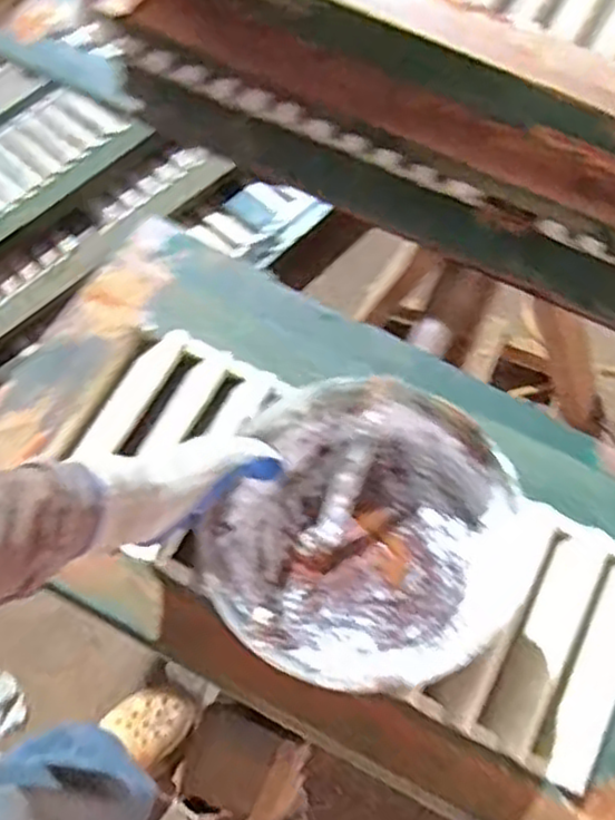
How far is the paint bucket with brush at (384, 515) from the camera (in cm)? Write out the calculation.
Opposite edges: (194, 536), (535, 536)
True size across the view ≈ 24.0 cm
Size in pixels = 535 - 194 = 341 px
Focal length ≈ 800 px
Depth = focal length * true size / size in pixels = 800 * 24.0 / 341 = 56.3 cm
